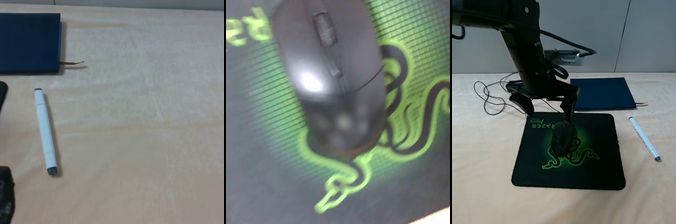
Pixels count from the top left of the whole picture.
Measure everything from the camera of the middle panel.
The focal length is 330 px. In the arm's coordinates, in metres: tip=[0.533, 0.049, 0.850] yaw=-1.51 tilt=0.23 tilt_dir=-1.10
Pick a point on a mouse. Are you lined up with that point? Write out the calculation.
Mouse: pixel (328, 69)
Going straight down, the gripper lands at: (300, 121)
Gap right in the image ≈ 0.012 m
Gap up in the image ≈ 0.040 m
Image right, in the arm's axes = (cos(yaw), sin(yaw)) = (cos(-1.51), sin(-1.51)) = (0.061, -0.998)
Image up, in the arm's axes = (-sin(yaw), cos(yaw)) = (0.998, 0.061)
Move = gap right × image right + gap up × image up = 0.012 × (0.061, -0.998) + 0.040 × (0.998, 0.061) = (0.041, -0.010) m
Goal = tip + move = (0.533, 0.049) + (0.041, -0.010) = (0.574, 0.039) m
Length of the move = √(0.041² + (-0.010)²) = 0.042 m
Lined up (within 0.02 m)? 0.042 ≥ 0.02, so no
